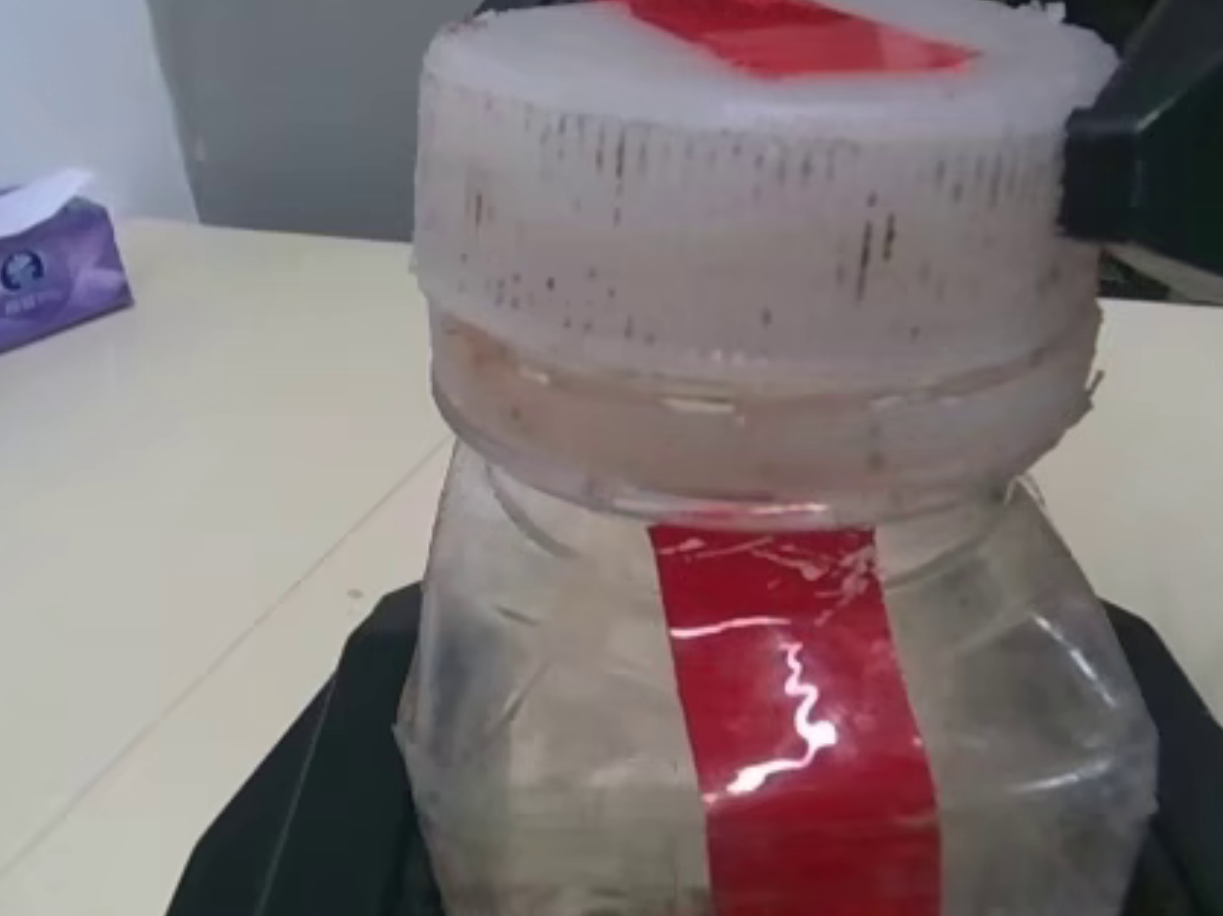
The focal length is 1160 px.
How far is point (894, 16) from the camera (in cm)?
6.9
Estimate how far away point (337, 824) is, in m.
0.06
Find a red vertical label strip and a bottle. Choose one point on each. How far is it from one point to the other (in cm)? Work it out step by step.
Red vertical label strip: at (818, 794), depth ≈ 5.7 cm
Bottle: at (675, 398), depth ≈ 5.8 cm
Difference in the image plane ≈ 2.1 cm
Depth difference = 5.8 - 5.7 = 0.1 cm
Distance = √(difference in the image plane² + depth difference²) = √(2.1² + 0.1²) = 2.1 cm
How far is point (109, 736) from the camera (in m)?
0.35
